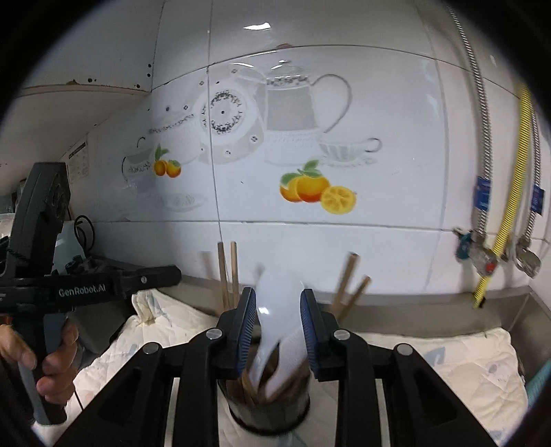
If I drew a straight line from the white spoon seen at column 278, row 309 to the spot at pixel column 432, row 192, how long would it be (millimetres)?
250mm.
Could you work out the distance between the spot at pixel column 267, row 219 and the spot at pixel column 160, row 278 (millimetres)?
175mm.
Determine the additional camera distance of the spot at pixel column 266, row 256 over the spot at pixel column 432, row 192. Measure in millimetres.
99mm.
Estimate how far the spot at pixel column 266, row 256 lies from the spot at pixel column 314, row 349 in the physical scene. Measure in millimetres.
253mm.
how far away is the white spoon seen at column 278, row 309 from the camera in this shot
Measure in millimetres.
232mm.
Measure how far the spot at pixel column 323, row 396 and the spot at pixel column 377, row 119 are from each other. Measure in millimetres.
384mm.
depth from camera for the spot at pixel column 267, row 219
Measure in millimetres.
297mm.
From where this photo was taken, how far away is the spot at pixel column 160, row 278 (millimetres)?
156mm.
